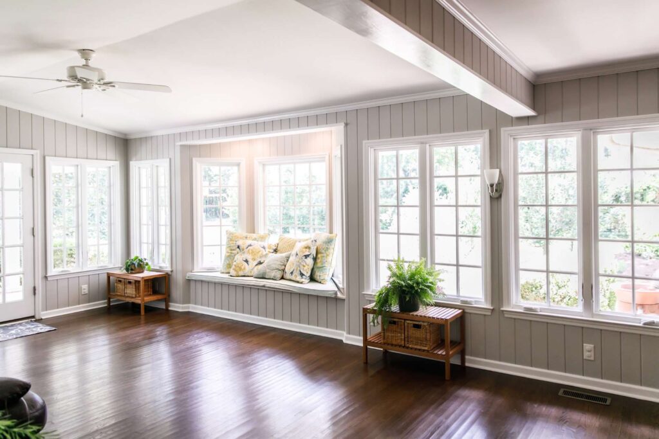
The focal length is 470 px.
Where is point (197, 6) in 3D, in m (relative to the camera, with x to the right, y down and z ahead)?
(-0.88, -1.42, 3.15)

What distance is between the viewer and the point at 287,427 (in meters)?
3.09

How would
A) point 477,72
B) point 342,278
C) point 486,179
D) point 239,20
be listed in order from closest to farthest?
1. point 477,72
2. point 239,20
3. point 486,179
4. point 342,278

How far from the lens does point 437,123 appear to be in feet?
14.3

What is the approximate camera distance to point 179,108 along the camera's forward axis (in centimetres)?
554

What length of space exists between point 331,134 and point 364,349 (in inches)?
106

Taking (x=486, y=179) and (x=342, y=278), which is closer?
(x=486, y=179)

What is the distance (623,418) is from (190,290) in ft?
16.8

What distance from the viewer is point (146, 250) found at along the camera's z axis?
7008 millimetres

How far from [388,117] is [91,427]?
354 centimetres

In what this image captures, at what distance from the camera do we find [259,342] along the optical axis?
16.4 ft

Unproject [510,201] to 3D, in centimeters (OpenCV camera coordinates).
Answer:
(154, -15, 403)

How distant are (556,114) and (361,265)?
7.38 ft

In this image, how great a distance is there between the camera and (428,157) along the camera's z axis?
444cm

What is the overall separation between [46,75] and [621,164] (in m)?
5.26

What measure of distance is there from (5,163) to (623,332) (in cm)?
676

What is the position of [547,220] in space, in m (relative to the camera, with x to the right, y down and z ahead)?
(1.81, 0.01, 3.93)

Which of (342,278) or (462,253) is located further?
(342,278)

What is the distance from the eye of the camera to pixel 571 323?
3773 millimetres

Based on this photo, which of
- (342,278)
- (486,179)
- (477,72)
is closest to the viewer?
(477,72)

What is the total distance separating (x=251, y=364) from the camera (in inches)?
170

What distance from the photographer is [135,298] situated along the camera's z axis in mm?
6402

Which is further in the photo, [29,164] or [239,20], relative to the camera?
[29,164]
